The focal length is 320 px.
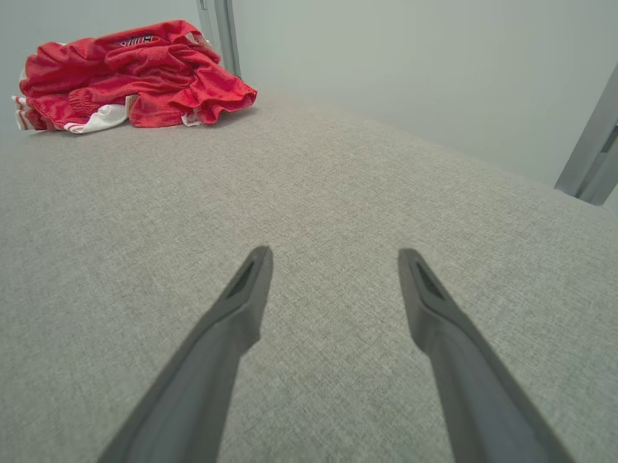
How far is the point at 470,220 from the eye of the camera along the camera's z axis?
22.6cm

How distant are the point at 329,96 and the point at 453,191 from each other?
24.94 inches

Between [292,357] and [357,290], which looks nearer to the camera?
[292,357]

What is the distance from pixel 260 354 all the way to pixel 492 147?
0.593 meters

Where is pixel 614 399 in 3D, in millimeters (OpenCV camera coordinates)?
(134, 74, 128)

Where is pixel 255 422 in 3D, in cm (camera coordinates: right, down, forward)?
(-2.2, 8.0, 13.2)

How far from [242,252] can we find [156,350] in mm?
73

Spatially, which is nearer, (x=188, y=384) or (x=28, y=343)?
(x=188, y=384)

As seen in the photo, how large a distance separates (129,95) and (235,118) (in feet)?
0.399

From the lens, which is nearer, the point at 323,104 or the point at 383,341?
the point at 383,341

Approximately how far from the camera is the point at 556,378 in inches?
5.36

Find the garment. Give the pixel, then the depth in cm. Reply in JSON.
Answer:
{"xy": [130, 71], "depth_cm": 37.1}

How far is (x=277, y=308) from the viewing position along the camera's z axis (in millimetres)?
172

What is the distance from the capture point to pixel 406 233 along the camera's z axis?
215mm

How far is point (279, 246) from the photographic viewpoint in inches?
8.20

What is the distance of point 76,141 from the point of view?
36.1cm

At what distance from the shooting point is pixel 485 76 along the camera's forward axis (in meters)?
0.527

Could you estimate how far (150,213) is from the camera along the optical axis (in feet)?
0.803
